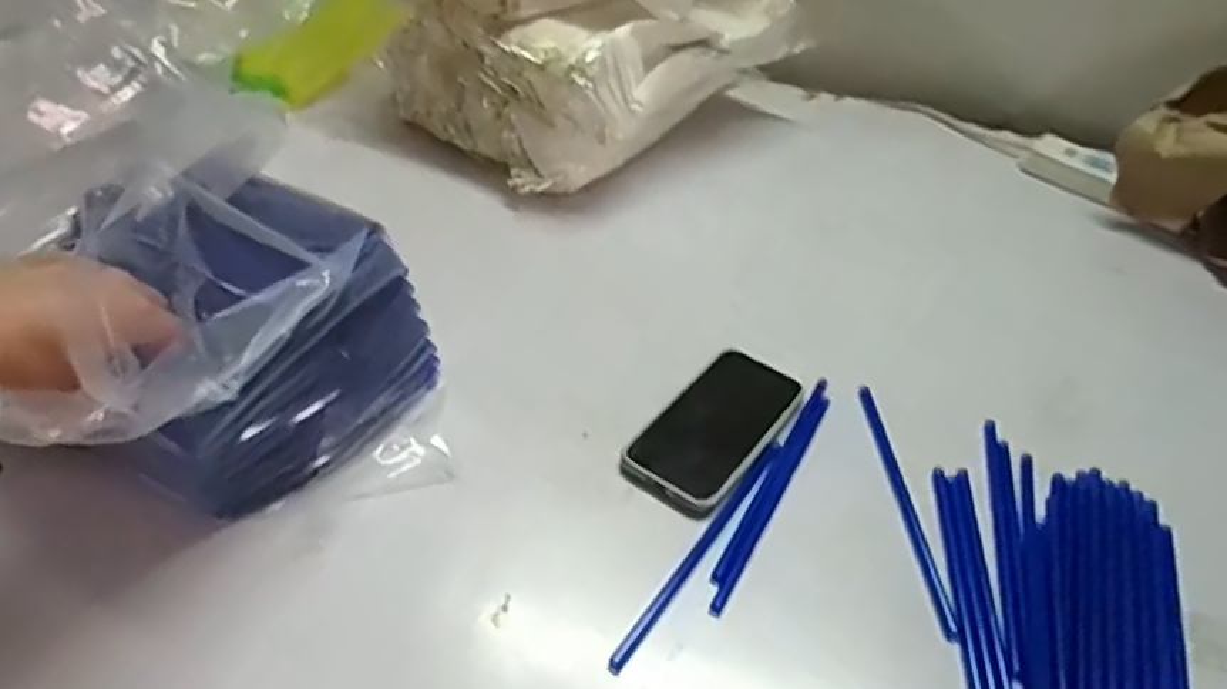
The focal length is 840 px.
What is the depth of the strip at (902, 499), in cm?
60.4
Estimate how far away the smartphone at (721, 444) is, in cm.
62.9
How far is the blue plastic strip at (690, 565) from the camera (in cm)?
55.5
